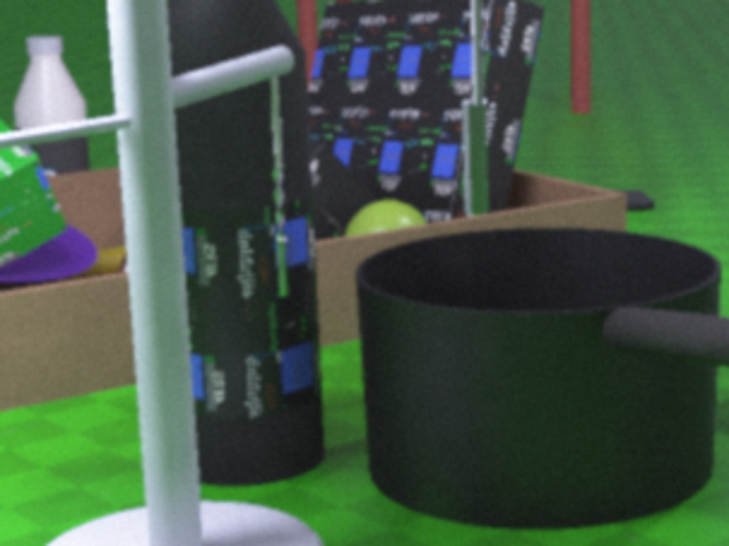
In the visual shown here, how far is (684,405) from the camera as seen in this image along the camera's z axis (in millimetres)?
828

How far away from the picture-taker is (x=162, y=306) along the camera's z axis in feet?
2.408

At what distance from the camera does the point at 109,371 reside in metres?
1.078

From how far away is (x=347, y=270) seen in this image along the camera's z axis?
1.156 meters

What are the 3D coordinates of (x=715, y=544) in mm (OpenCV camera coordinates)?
(173, 134, 788)

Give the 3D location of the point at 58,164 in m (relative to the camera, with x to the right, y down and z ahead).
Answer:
(-0.271, -0.096, 1.460)

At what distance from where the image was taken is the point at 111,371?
1.079 metres

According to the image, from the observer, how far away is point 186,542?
30.00 inches

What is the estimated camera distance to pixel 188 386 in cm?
75.0

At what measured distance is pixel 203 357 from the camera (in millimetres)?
882

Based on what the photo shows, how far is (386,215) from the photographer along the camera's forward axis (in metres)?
1.268

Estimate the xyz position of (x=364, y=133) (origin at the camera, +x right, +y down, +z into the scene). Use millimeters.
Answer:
(0, -124, 1445)

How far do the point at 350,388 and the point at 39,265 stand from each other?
346 millimetres
